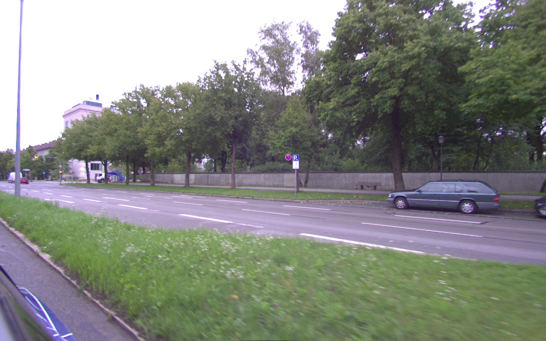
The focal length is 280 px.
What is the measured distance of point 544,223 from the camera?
9725 mm

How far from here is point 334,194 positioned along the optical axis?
21.4m

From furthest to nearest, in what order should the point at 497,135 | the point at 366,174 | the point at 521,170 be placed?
the point at 366,174 → the point at 497,135 → the point at 521,170

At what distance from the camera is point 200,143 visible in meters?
29.4

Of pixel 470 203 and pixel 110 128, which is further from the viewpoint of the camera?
pixel 110 128

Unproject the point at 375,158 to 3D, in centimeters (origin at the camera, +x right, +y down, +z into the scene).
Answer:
(1310, -136, 3472)

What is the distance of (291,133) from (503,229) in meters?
15.2

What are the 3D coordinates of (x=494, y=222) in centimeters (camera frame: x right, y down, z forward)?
(783, 180, 985)

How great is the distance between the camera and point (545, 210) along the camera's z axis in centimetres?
1111

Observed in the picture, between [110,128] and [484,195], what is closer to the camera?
[484,195]

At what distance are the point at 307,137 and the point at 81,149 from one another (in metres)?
40.3

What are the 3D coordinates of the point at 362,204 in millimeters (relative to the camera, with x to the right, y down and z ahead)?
(5522, 2011, 16762)

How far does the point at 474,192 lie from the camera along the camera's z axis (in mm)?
13525

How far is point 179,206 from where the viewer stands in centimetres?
1477

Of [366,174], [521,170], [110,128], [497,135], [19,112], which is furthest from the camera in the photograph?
[110,128]

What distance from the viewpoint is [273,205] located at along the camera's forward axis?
651 inches

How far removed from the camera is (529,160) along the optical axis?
2407 centimetres

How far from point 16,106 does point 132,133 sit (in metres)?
23.5

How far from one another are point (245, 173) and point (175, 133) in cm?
1487

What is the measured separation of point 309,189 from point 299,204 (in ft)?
35.6

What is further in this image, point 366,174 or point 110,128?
point 110,128

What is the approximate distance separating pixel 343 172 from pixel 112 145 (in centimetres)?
2958

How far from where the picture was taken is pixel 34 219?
7.47 metres
